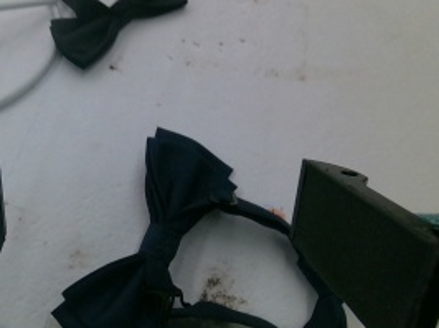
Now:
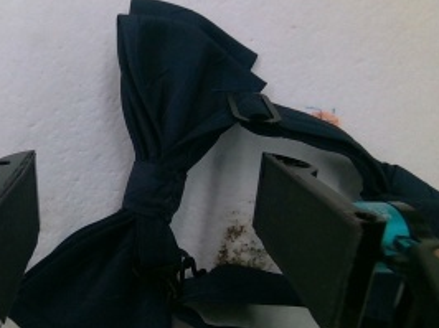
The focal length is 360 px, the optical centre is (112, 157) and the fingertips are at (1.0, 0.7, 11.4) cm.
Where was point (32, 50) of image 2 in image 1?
[91, 152]
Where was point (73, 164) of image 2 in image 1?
[109, 225]
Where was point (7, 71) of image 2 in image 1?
[74, 163]
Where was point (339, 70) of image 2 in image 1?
[285, 184]
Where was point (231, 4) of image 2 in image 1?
[218, 138]
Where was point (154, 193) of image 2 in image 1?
[159, 242]
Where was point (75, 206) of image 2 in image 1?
[106, 253]
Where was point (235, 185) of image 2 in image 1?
[215, 250]
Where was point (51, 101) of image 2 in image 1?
[100, 184]
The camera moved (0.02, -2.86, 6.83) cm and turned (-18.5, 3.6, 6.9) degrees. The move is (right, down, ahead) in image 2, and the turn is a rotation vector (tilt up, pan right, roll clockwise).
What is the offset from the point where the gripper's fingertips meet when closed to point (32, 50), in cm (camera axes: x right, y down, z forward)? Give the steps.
Same point in image 1: (91, 152)
Lens distortion: small
Corrected for the turn = (91, 152) rotated by (18.5, -3.6, -6.9) degrees = (58, 35)
Disparity in x = 58 - 32 = 26 px
Pixels from centre = 58 - 112 = -54 px
Depth = (focal length * move right - pixels from centre * move ahead) / disparity = (360 * 0.02 - (-54) * 6.83) / 26 = (7.2 - (-368.82)) / 26 = 376.02 / 26 = 14.5 cm
Right of the camera = (x - centre x) * depth / focal length = (32 - 112) * 14.5 / 360 = -3.2 cm
Down from the camera = (y - centre y) * depth / focal length = (50 - 157) * 14.5 / 360 = -4.3 cm
Offset = (right, down, depth) - fingertips = (-3.2, -4.3, 14.5) - (1.0, 0.7, 11.4) = (-4.2, -5.0, 3.1) cm
If I closed now, would that point be between the fingertips? no
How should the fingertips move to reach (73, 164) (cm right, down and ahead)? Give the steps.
Same point in image 1: (109, 225)
Lens distortion: small
Corrected for the turn = (109, 225) rotated by (18.5, -3.6, -6.9) degrees = (87, 109)
Disparity in y = 109 - 164 = -55 px
Pixels from centre = 109 - 157 = -48 px
Depth = (focal length * move down - pixels from centre * move ahead) / disparity = (360 * (-2.86) - (-48) * 6.83) / (-55) = (-1029.6 - (-327.84)) / (-55) = -701.76 / (-55) = 12.8 cm
Right of the camera = (x - centre x) * depth / focal length = (73 - 112) * 12.8 / 360 = -1.4 cm
Down from the camera = (y - centre y) * depth / focal length = (164 - 157) * 12.8 / 360 = 0.2 cm
Offset = (right, down, depth) - fingertips = (-1.4, 0.2, 12.8) - (1.0, 0.7, 11.4) = (-2.4, -0.5, 1.4) cm
If I closed now, would that point be between the fingertips? no
